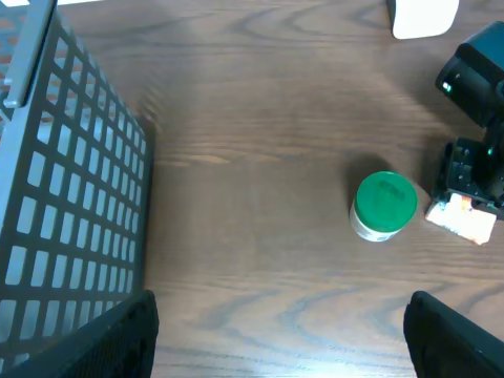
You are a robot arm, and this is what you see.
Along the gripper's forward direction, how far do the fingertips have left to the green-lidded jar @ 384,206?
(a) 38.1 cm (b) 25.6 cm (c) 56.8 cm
b
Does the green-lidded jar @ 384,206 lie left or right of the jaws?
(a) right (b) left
a
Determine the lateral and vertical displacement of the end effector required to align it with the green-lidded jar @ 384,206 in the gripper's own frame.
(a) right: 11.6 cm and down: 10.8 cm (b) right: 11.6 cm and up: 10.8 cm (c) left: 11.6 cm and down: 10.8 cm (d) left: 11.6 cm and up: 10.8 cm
a
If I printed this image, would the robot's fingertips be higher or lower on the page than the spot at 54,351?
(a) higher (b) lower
a
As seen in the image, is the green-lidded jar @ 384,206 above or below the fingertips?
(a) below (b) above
b
